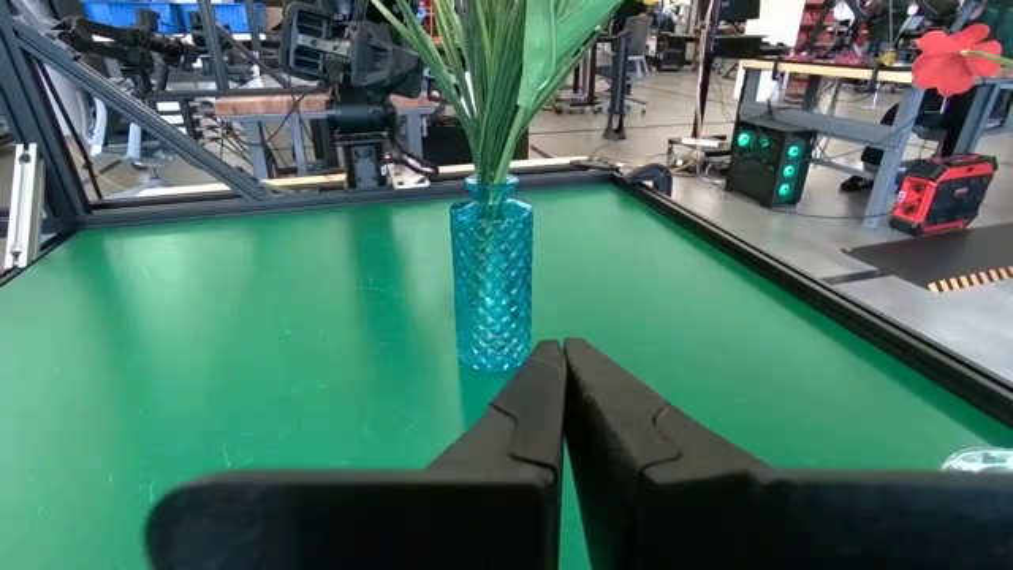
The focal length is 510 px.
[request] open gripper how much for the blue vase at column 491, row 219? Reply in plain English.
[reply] I'd put it at 5.2 cm.
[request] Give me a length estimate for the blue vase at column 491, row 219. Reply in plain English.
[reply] About 13.0 cm.
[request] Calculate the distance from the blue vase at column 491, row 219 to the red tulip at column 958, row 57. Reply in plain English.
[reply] Around 29.8 cm.
